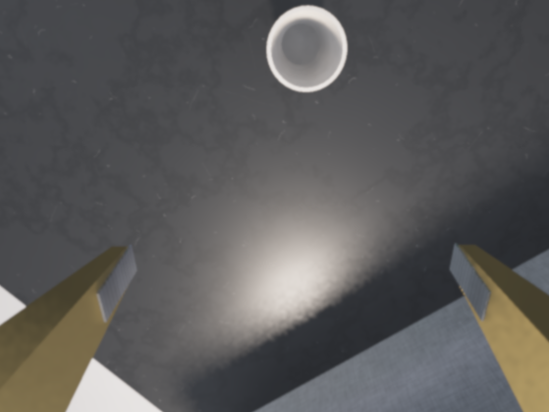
1. Camera-to-spot at (424, 222) range? Reply in plain English.
The camera is 526 millimeters from the spot at (424, 222).
2. Camera-to-cup near (306, 48) range? Reply in plain English.
The camera is 435 millimeters from the cup near (306, 48).
3. Camera-to-spot at (521, 254) range? Reply in plain English.
The camera is 545 millimeters from the spot at (521, 254).
4. Camera-to-spot at (368, 371) range? Reply in plain English.
The camera is 706 millimeters from the spot at (368, 371).
5. Camera-to-spot at (122, 361) range? Reply in plain English.
The camera is 628 millimeters from the spot at (122, 361).
6. Camera-to-spot at (376, 62) range? Reply in plain English.
The camera is 444 millimeters from the spot at (376, 62).
7. Depth of the spot at (477, 125) from the viewer? Reply in plain English.
It's about 472 millimeters away.
8. Would you say the spot at (297, 365) sits under 250 millimeters away from the camera?
Nope.
